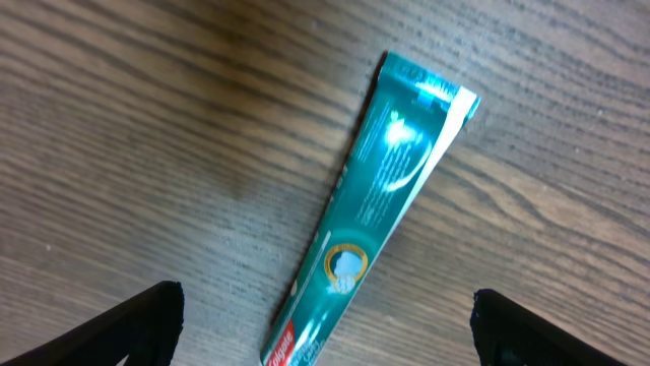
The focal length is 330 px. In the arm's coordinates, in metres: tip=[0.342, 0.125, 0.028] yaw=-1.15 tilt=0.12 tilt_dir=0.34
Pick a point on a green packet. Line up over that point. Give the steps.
Green packet: at (420, 108)
Spot straight below the gripper: (323, 264)
Gap right in the picture ≈ 0.031 m
Gap up in the picture ≈ 0.052 m
Picture right, in the arm's axes = (cos(yaw), sin(yaw)) = (cos(-1.15), sin(-1.15)) = (0.408, -0.913)
Picture up, in the arm's axes = (-sin(yaw), cos(yaw)) = (0.913, 0.408)
Move = gap right × picture right + gap up × picture up = 0.031 × (0.408, -0.913) + 0.052 × (0.913, 0.408) = (0.060, -0.007) m
Target = tip + move = (0.342, 0.125) + (0.060, -0.007) = (0.402, 0.118) m
Distance to move = √(0.060² + (-0.007)²) = 0.060 m
Lined up to begin with (within 0.02 m)? 0.060 ≥ 0.02, so no
